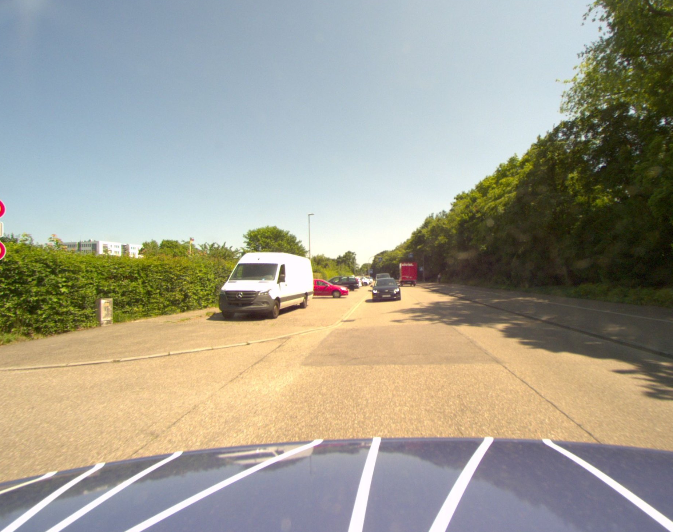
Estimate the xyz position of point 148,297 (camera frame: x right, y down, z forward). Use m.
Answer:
(-6.71, 1.18, 13.05)

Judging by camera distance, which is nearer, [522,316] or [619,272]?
[522,316]

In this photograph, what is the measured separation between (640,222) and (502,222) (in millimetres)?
13058

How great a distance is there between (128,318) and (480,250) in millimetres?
30086

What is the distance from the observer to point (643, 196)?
10.3 metres

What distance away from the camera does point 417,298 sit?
15291 mm

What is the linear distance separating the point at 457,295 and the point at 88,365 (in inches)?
577

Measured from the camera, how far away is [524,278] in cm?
2174

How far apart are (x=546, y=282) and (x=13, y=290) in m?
21.6

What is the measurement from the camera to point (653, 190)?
27.6ft

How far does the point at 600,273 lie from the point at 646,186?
7761mm

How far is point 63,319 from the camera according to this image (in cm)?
987

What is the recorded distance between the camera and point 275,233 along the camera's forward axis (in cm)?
5211

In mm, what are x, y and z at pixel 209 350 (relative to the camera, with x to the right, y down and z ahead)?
(-2722, 1883, 7715)

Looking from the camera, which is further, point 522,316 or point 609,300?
point 609,300

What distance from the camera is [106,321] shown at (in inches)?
437

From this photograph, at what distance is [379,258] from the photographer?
72692 mm

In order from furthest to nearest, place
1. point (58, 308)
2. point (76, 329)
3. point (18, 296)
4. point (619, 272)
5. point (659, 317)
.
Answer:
1. point (619, 272)
2. point (76, 329)
3. point (58, 308)
4. point (18, 296)
5. point (659, 317)

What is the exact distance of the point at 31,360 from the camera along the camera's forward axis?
7.52m

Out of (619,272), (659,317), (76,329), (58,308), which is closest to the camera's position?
(659,317)

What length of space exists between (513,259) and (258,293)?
1953 centimetres

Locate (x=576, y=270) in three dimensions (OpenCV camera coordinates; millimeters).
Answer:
(15638, 309, 19645)

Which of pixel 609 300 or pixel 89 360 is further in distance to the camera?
pixel 609 300
